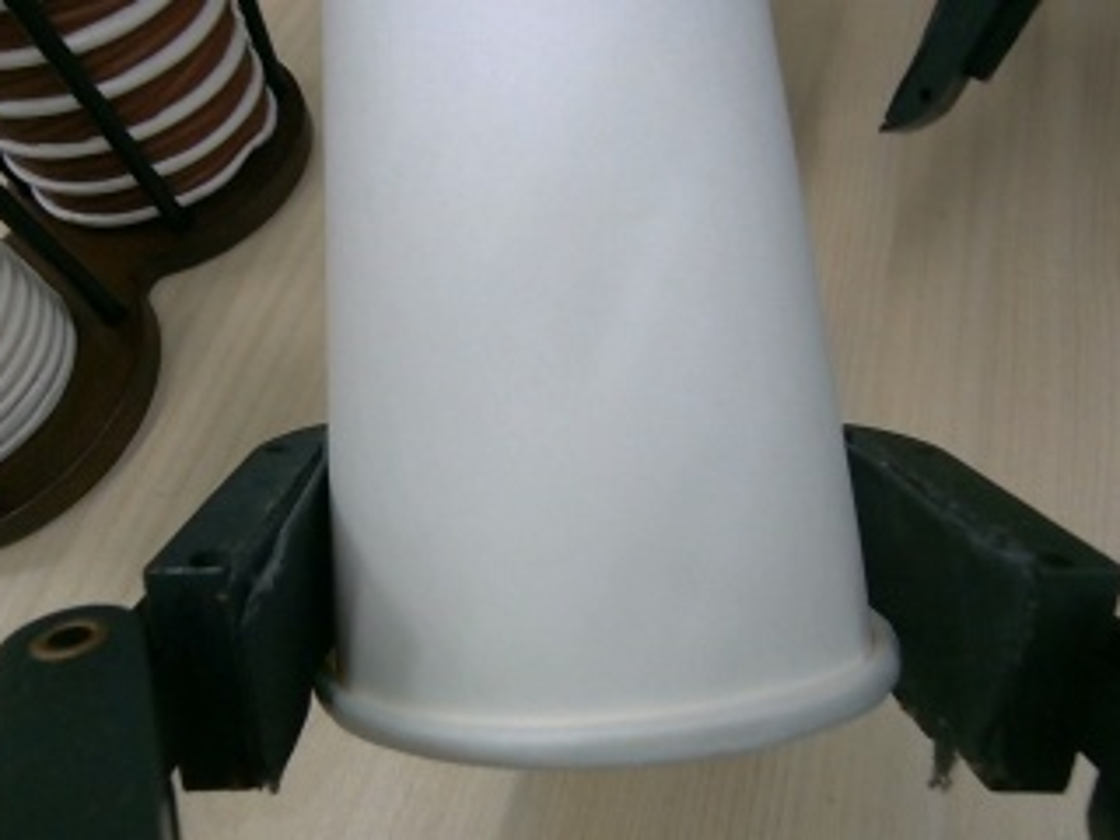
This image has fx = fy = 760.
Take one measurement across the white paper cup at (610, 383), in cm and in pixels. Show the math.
Physical size ≈ 5.2 cm
Edges: (330, 383), (831, 383)
Apparent size = 831 − 330 = 501 px
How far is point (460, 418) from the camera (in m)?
0.070
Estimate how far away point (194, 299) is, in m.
0.244
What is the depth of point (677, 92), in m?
0.072
